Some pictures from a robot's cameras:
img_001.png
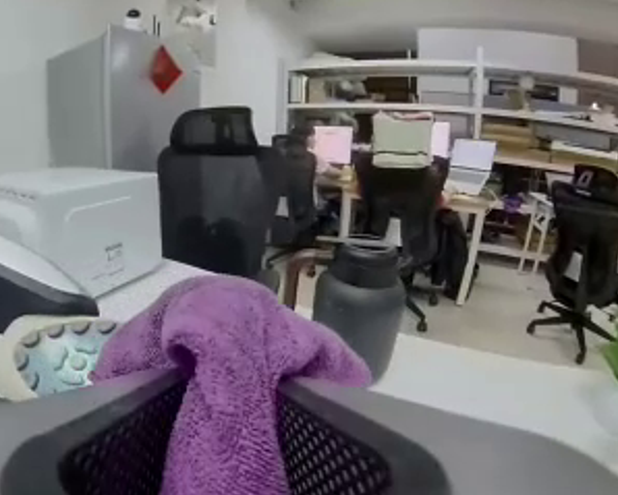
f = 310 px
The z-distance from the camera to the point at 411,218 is 1.8 m.
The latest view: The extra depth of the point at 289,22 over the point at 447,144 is 0.6 m.
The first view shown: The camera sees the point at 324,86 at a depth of 3.1 m.
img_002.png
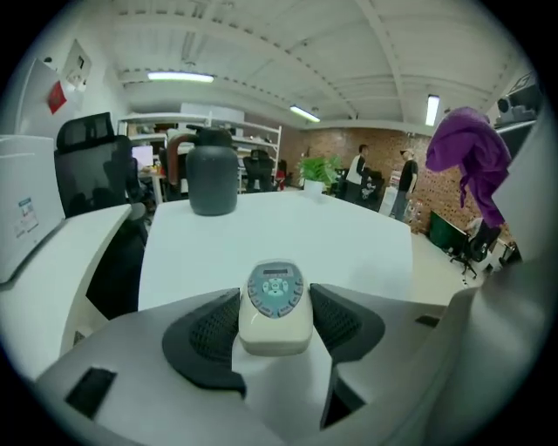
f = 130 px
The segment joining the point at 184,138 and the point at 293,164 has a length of 5.7 m.
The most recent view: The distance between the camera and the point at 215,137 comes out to 0.3 m.
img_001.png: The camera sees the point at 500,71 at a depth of 2.6 m.
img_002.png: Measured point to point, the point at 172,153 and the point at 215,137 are 0.1 m apart.
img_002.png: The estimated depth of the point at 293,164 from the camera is 5.3 m.
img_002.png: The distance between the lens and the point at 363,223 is 0.4 m.
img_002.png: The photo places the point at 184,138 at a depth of 0.2 m.
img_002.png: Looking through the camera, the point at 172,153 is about 0.2 m away.
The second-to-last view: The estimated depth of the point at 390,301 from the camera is 0.4 m.
